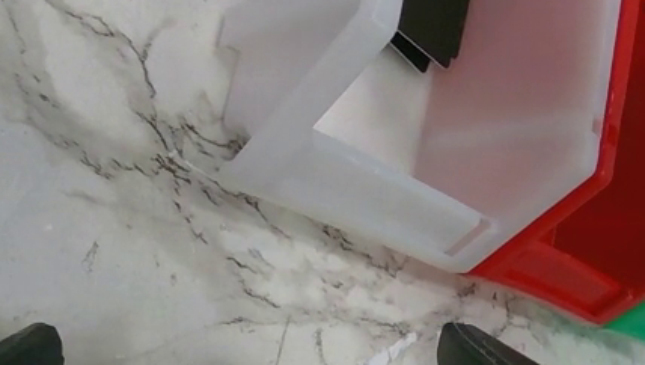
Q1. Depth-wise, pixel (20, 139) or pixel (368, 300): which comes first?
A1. pixel (20, 139)

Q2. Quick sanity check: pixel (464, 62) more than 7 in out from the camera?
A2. yep

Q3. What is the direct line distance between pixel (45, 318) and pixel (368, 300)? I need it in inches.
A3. 5.3

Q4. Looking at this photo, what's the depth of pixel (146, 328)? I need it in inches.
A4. 8.1

